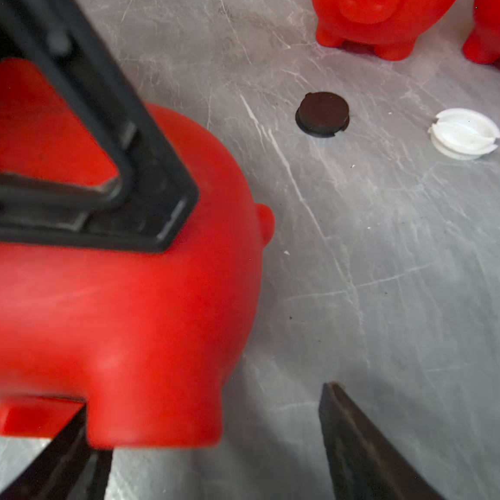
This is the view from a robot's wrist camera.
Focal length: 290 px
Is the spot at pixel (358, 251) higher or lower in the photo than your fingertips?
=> higher
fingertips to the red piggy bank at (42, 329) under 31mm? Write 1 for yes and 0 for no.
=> 0
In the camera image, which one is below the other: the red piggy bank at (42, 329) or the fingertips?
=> the fingertips
